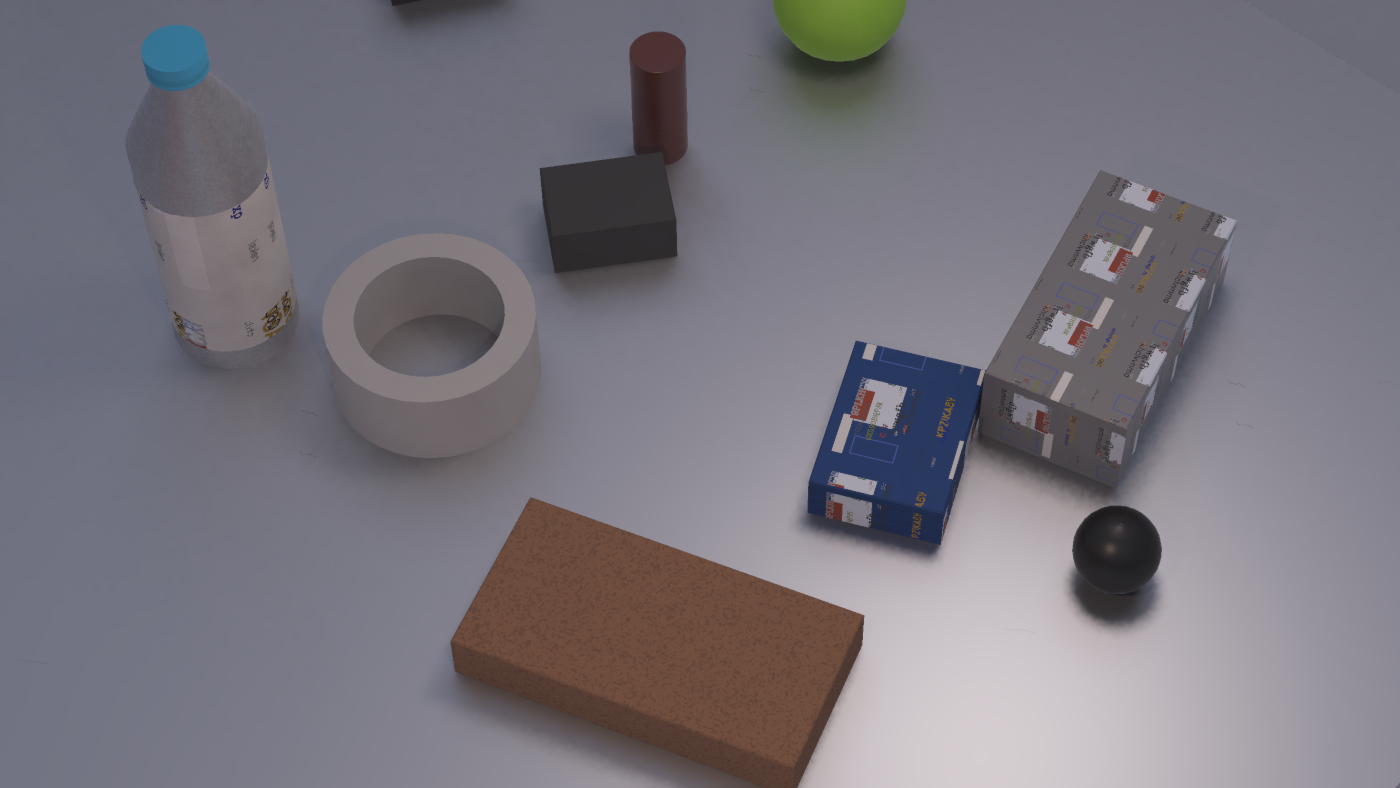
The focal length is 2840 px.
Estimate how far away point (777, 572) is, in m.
1.392
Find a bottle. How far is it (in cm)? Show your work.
Location: (210, 207)
Opposite edges: (142, 212), (272, 179)
Size in pixels = sqrt((272 - 142)^2 + (212 - 179)^2) = 134 px
True size ≈ 6.5 cm
Depth = focal length * true size / size in pixels = 2840 * 6.5 / 134 = 137.8 cm
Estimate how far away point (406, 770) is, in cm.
133.0
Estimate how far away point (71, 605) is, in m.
1.385
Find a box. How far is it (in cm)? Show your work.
Location: (659, 645)
Opposite edges: (485, 578), (833, 708)
Size in pixels = sqrt((833 - 485)^2 + (708 - 578)^2) = 371 px
True size ≈ 17.8 cm
Depth = focal length * true size / size in pixels = 2840 * 17.8 / 371 = 136.3 cm
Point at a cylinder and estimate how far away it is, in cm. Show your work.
Location: (659, 95)
Opposite edges: (631, 99), (686, 97)
Size in pixels = sqrt((686 - 631)^2 + (99 - 97)^2) = 55 px
True size ≈ 2.9 cm
Depth = focal length * true size / size in pixels = 2840 * 2.9 / 55 = 149.7 cm
